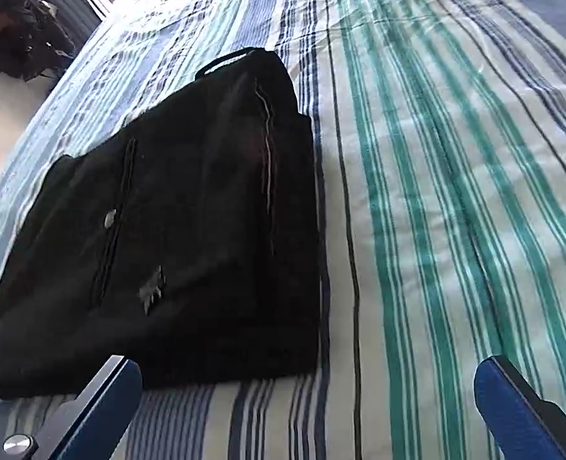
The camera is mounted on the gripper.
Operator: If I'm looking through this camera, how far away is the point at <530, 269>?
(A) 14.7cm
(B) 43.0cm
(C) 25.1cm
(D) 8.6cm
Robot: A
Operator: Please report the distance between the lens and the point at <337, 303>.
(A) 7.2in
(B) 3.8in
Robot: A
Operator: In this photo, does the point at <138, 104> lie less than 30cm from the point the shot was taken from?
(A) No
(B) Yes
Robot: A
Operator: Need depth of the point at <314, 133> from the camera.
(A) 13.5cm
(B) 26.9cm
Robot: B
